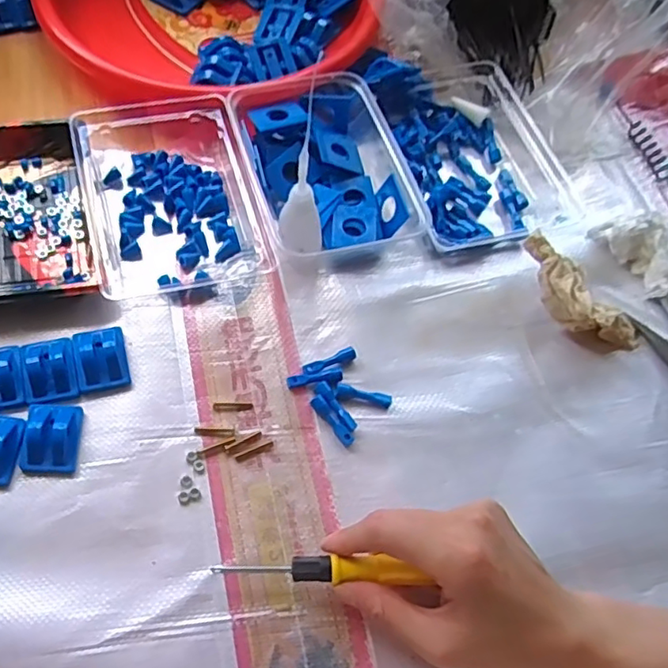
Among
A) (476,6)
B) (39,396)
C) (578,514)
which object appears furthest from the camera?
(476,6)

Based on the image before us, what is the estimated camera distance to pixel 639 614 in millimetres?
337

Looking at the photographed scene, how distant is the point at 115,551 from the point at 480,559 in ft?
0.654

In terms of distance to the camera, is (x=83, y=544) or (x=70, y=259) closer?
(x=83, y=544)

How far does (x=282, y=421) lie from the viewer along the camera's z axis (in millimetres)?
381

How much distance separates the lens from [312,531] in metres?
0.346

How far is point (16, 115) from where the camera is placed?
482mm

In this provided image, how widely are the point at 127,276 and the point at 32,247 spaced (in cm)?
7.3

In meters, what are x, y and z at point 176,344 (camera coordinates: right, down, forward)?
(-0.111, 0.009, 0.397)

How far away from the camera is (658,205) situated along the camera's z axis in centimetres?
55.0

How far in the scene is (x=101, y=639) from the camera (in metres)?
0.285

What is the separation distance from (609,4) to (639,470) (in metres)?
0.373

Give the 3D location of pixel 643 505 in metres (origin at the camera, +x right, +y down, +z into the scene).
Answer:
(0.191, 0.113, 0.403)

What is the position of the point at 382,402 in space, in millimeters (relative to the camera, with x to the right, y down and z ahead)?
(28, 49, 398)

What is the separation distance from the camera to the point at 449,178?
0.517 m

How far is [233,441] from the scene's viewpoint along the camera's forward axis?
1.202ft

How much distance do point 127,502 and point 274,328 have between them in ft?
0.516

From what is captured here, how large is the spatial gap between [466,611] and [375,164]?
0.370 metres

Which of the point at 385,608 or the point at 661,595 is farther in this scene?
the point at 661,595

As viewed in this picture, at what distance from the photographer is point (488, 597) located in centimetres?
28.5

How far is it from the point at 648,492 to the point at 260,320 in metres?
0.276

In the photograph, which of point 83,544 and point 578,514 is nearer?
point 83,544

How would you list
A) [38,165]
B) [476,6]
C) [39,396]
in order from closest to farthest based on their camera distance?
[39,396], [38,165], [476,6]
